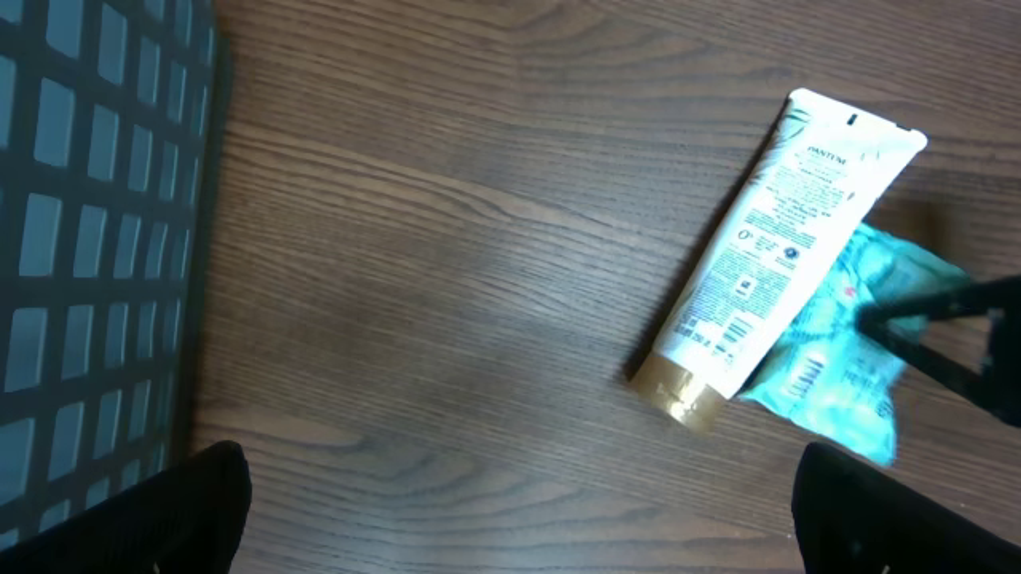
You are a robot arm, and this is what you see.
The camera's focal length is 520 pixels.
estimated 3D distance, the white tube at 838,153 to the gold cap at 678,393: 0.163 m
object width the gold cap at 678,393: 0.024 m
approx. length of the white tube at 838,153: 0.205 m
the gold cap at 678,393 longest dimension: 0.046 m
the gold cap at 678,393 distance from viewpoint: 0.270 m
the white tube at 838,153 width estimate: 0.060 m
